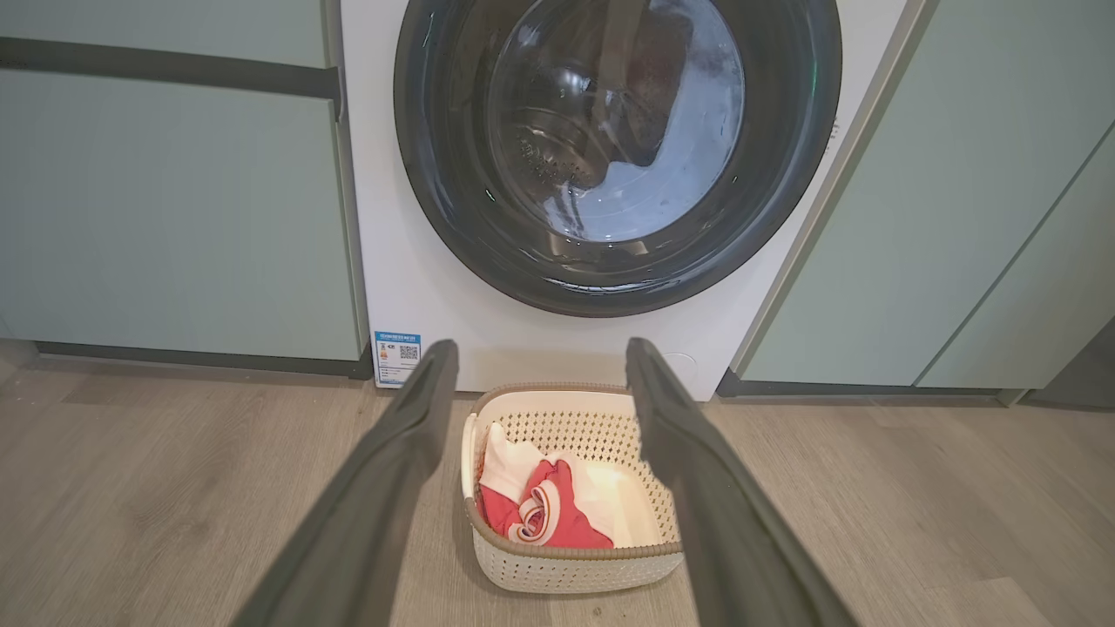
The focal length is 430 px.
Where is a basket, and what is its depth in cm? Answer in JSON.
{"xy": [575, 419], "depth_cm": 63.7}
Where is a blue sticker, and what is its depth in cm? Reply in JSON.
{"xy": [396, 345], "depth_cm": 66.5}
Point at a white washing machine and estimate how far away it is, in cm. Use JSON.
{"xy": [598, 138], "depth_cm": 53.1}
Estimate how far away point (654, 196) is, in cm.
56.6
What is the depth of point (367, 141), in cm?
48.7
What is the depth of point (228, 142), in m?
0.475
